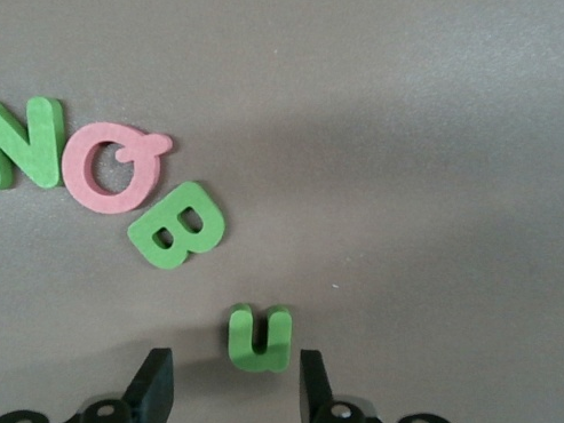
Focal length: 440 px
> What's the z-distance of the surface at (538, 62) from the camera (metres)? Roughly is fine. Format: JSON
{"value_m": 0.17}
> What's the z-distance of the surface at (354, 140) from the camera (metres)? Roughly is fine. Format: JSON
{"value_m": 0.17}
> What's the z-distance of the surface at (133, 324) from the camera (metres)? Roughly is fine. Format: JSON
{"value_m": 0.17}
> What's the z-distance of the surface at (244, 263) from the camera (metres)? Roughly is fine. Format: JSON
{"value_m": 0.17}
> What's the z-distance of the surface at (219, 394) from the camera (metres)? Roughly is fine. Format: JSON
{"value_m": 0.17}
> What's the z-distance of the surface at (461, 394) from the camera (metres)? Roughly is fine. Format: JSON
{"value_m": 0.18}
> Please tell me the depth of the surface at (390, 223) as seen from the camera. In metres, please. Roughly is fine. Format: JSON
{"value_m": 0.17}
> What's the as-the-crow-flies distance from the surface at (538, 62) to the surface at (244, 263) (metres)? Roughly is fine. Format: JSON
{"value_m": 0.13}
